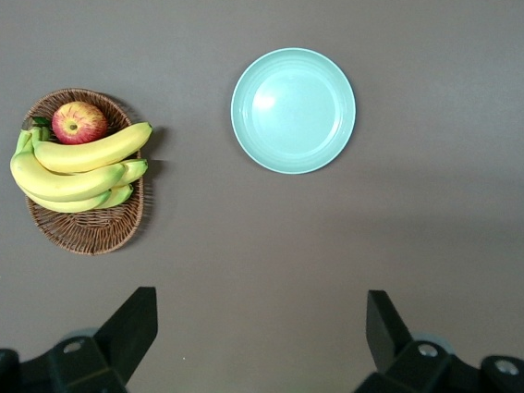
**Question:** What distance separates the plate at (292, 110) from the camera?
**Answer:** 58.6 centimetres

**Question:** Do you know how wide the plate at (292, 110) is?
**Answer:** 19.7 centimetres

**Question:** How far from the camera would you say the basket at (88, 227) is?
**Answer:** 62.6 centimetres

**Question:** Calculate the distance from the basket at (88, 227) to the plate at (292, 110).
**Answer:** 41.1 centimetres

